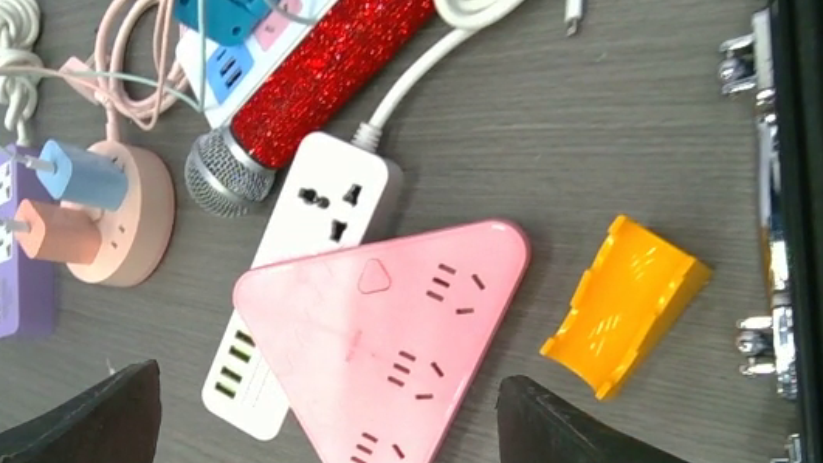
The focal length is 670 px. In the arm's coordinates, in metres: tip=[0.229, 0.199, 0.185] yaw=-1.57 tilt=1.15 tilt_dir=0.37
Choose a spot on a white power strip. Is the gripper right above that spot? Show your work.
White power strip: pixel (338, 197)
Spot straight below the gripper: (588, 396)
Gap right in the image ~ -0.103 m
Gap up in the image ~ 0.097 m
Image right, in the arm's axes = (cos(yaw), sin(yaw)) = (cos(-1.57), sin(-1.57)) = (0.001, -1.000)
Image up, in the arm's axes = (-sin(yaw), cos(yaw)) = (1.000, 0.001)
Move = gap right * image right + gap up * image up = -0.103 * (0.001, -1.000) + 0.097 * (1.000, 0.001) = (0.097, 0.103) m
New position = tip + move = (0.229, 0.199) + (0.097, 0.103) = (0.326, 0.302) m
Length of the move = sqrt(0.097**2 + 0.103**2) = 0.141 m
Lined up (within 0.02 m)? 0.141 >= 0.02, so no
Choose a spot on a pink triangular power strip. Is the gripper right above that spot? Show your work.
Pink triangular power strip: pixel (375, 316)
Spot straight below the gripper: (588, 396)
Gap right in the image ~ -0.076 m
Gap up in the image ~ 0.035 m
Image right, in the arm's axes = (cos(yaw), sin(yaw)) = (cos(-1.57), sin(-1.57)) = (0.001, -1.000)
Image up, in the arm's axes = (-sin(yaw), cos(yaw)) = (1.000, 0.001)
Move = gap right * image right + gap up * image up = -0.076 * (0.001, -1.000) + 0.035 * (1.000, 0.001) = (0.035, 0.076) m
New position = tip + move = (0.229, 0.199) + (0.035, 0.076) = (0.264, 0.275) m
Length of the move = sqrt(0.035**2 + 0.076**2) = 0.084 m
Lined up (within 0.02 m)? 0.084 >= 0.02, so no
